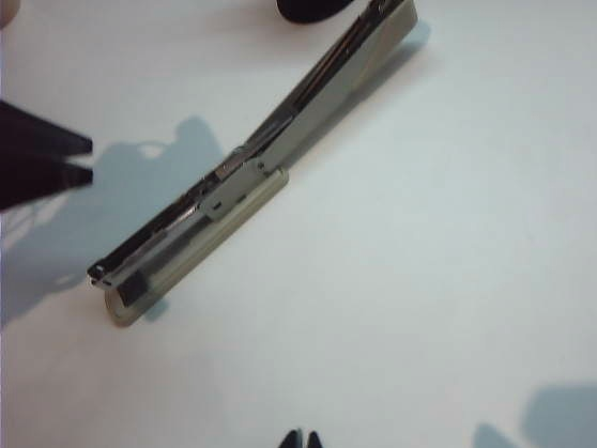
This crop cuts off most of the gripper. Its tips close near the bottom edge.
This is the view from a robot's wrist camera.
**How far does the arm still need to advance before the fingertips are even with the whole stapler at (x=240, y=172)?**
The whole stapler at (x=240, y=172) lies ahead of the gripper tips, along the gripper axis, by 9.5 inches.

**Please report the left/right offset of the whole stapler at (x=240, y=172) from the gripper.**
The side offset from the fingertips to the whole stapler at (x=240, y=172) works out to 2.7 inches to the left.

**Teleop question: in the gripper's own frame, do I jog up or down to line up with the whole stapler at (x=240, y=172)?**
To aim directly at the whole stapler at (x=240, y=172), the end effector must shift, in its own frame, down.

